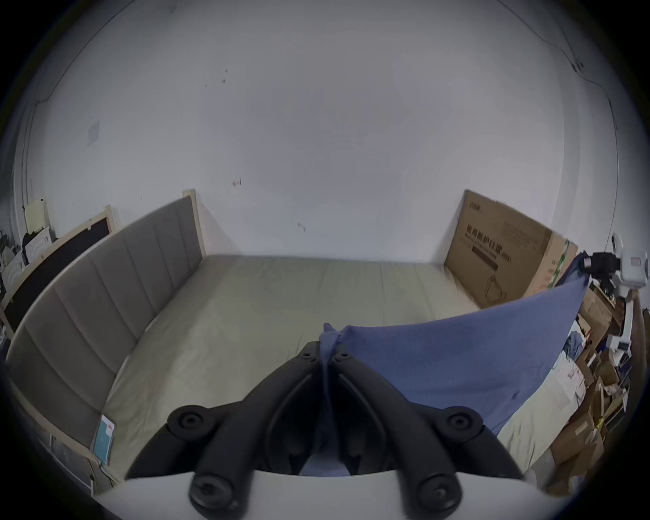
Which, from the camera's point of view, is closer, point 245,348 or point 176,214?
point 245,348

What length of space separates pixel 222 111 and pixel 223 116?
32 millimetres

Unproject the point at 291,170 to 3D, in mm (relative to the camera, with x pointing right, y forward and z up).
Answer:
(-158, 831, 424)

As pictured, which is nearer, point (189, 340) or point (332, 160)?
point (189, 340)

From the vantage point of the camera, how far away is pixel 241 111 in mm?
663

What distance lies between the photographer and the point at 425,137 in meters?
0.751

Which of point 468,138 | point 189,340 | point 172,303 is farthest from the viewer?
point 468,138

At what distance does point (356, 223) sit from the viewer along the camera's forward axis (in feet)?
3.204

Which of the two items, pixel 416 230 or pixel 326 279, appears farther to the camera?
pixel 416 230

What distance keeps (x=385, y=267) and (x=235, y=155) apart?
3.143 feet

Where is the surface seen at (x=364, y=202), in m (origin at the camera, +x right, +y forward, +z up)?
(0.194, 0.922, 0.293)

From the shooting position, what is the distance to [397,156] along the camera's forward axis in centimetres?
80.8

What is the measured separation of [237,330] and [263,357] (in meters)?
0.144

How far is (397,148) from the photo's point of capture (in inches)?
31.03

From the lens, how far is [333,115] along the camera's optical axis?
70.7 centimetres

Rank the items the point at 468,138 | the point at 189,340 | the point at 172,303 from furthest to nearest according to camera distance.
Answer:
the point at 468,138
the point at 172,303
the point at 189,340

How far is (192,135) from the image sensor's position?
68.1 centimetres

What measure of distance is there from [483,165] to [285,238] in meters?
1.253

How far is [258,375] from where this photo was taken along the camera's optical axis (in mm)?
445

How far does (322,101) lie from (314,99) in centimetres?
3.6

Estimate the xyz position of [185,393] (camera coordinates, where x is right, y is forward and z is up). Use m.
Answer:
(-0.377, 0.343, -0.358)

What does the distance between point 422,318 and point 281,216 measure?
79.9 cm

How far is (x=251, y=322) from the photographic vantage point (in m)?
0.610
